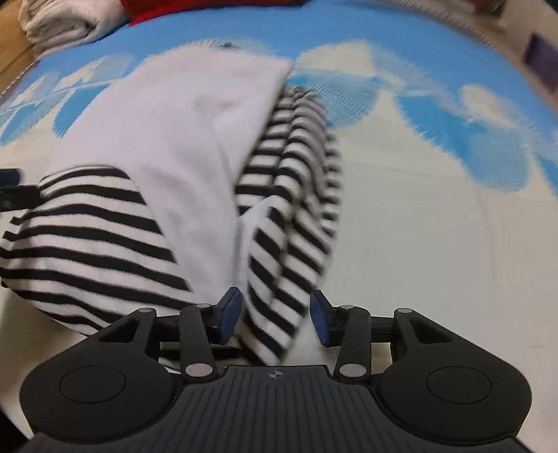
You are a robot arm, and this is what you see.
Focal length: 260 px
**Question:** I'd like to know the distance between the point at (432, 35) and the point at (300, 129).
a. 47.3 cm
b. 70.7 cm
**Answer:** b

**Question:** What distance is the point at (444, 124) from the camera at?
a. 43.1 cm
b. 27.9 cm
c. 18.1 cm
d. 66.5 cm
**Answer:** b

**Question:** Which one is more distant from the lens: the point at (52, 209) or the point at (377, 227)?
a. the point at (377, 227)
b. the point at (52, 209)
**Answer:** a

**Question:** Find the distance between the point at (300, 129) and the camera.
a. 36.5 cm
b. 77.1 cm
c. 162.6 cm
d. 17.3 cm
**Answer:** d

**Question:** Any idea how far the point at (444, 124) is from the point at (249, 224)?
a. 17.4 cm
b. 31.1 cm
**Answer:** b

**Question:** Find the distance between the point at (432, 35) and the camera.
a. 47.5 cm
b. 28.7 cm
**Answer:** a

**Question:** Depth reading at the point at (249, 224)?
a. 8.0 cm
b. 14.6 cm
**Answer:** b

